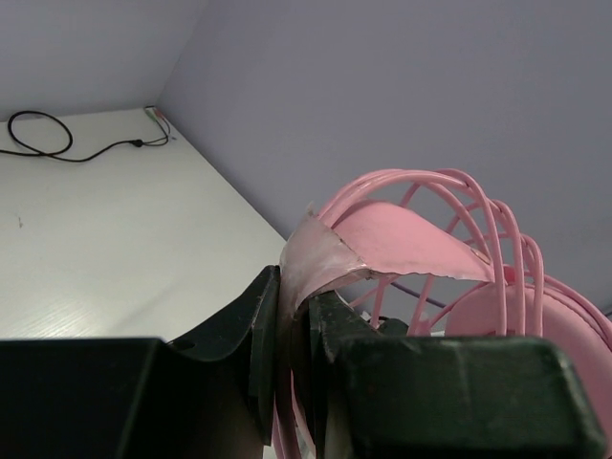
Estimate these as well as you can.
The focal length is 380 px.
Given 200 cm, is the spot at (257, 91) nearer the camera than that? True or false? True.
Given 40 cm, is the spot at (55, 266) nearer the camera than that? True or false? False.
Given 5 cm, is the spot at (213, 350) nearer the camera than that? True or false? False.
